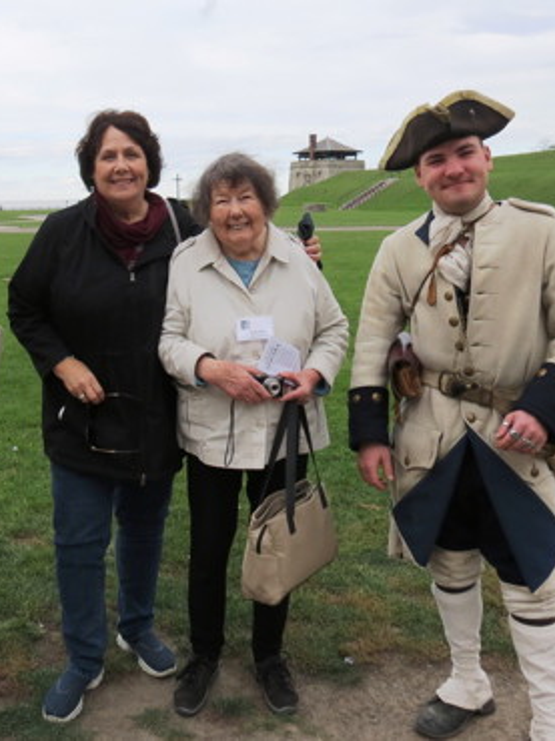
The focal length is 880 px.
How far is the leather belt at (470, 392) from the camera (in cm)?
295.5
